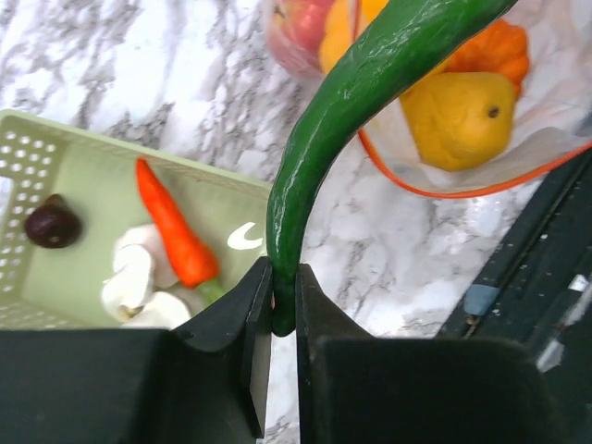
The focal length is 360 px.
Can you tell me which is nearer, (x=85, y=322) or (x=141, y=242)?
(x=141, y=242)

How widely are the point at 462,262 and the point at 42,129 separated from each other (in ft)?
1.458

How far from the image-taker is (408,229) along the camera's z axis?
0.372 metres

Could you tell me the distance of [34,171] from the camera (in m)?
0.388

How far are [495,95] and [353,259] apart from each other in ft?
0.709

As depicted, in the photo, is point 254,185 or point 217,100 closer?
point 254,185

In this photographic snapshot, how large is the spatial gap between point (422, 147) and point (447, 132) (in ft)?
0.057

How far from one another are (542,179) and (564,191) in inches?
0.94

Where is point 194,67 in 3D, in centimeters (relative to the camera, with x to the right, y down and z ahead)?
(-11.8, -18.1, 40.8)

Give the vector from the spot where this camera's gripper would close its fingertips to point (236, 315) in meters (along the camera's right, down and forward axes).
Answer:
(-0.009, 0.003, -0.062)

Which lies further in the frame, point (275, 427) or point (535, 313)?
point (275, 427)

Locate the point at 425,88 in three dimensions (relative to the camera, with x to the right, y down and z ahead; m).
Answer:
(0.077, -0.084, 0.218)

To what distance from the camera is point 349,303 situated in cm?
37.6

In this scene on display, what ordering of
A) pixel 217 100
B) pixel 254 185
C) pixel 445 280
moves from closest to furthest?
pixel 254 185 → pixel 445 280 → pixel 217 100

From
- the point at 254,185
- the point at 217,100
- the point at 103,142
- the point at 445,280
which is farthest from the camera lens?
the point at 217,100

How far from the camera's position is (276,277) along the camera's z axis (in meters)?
0.132

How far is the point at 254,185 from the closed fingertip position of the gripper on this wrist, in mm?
178

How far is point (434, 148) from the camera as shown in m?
0.206

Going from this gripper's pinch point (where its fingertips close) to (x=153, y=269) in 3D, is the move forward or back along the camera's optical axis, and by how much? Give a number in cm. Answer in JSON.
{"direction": "forward", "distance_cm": 19.6}

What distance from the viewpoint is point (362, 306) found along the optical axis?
1.228ft

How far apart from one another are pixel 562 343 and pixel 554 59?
0.282 meters

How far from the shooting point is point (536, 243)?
35.8cm

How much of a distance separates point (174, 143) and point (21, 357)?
40.7cm

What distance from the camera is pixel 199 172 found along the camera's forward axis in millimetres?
337

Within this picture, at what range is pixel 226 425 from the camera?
6.7 centimetres

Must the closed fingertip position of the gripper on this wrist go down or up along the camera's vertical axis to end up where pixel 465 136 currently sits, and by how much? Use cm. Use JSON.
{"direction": "up", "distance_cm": 6.7}

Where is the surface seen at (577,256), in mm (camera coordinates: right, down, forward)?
(274, 30, 352)
